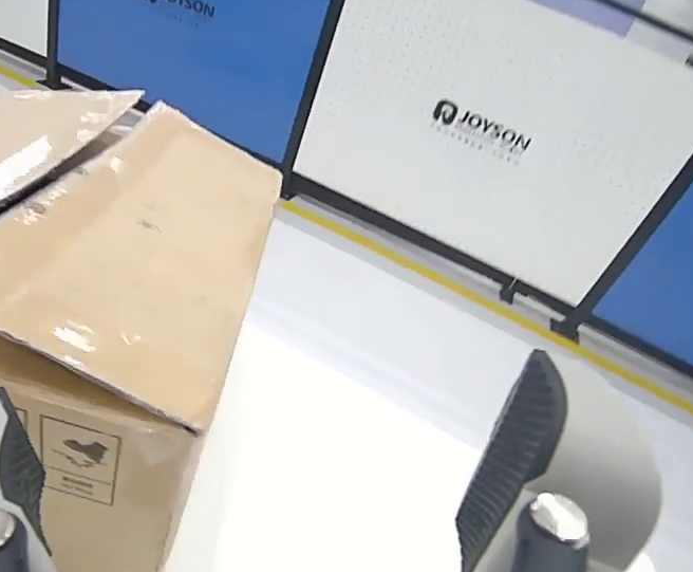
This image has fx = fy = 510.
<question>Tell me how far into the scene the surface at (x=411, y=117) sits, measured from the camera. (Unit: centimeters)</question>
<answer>~231.6cm</answer>
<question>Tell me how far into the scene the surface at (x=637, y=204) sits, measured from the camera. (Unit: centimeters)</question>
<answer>~217.0cm</answer>
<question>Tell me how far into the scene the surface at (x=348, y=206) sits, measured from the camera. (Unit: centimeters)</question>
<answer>~256.1cm</answer>
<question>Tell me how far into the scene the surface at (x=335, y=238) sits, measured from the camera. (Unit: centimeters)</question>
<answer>~225.8cm</answer>
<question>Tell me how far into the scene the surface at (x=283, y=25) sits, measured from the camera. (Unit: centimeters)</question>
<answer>~231.8cm</answer>
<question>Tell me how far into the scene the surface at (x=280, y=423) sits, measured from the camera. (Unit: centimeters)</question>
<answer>~41.1cm</answer>
